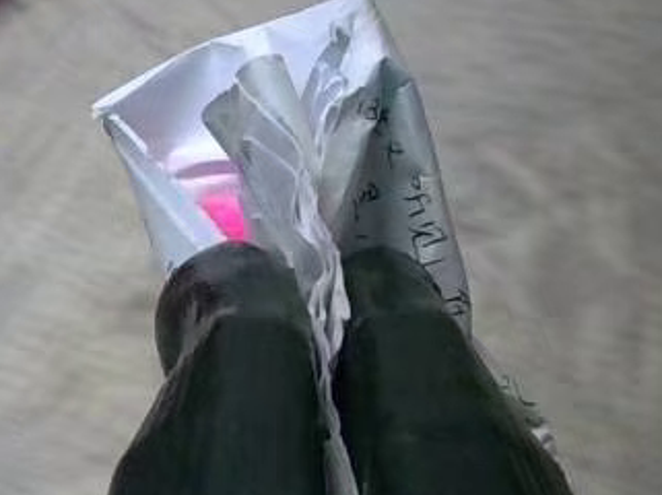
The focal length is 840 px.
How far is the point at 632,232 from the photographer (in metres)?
0.672

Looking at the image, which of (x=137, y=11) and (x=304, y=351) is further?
(x=137, y=11)

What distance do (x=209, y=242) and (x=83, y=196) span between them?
579 mm

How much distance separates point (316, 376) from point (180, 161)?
50mm

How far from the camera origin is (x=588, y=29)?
90.7cm

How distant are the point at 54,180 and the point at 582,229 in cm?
41.9

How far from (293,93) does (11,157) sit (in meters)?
0.633

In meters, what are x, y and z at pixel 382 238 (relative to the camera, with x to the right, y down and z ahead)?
(0.007, -0.001, 0.114)

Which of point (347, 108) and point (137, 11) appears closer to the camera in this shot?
point (347, 108)

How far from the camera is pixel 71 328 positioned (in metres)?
0.555

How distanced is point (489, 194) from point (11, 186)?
38.6 centimetres

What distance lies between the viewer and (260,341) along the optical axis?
0.071m

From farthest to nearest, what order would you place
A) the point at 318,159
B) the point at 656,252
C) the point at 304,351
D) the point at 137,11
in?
the point at 137,11 → the point at 656,252 → the point at 318,159 → the point at 304,351

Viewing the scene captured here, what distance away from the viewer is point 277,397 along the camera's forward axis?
2.58 inches

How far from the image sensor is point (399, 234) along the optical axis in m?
0.114

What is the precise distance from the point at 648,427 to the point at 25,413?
0.382 meters

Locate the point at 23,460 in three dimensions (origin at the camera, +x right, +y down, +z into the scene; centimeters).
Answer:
(-18.1, 12.6, 47.8)

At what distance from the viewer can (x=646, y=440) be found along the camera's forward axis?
53.1cm

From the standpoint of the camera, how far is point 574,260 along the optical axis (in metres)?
0.643

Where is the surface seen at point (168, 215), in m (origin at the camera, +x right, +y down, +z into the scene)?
(-0.022, -0.004, 0.110)

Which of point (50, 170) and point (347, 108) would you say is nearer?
point (347, 108)

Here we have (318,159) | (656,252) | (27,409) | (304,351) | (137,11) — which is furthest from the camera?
(137,11)

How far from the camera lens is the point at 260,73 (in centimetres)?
11.4
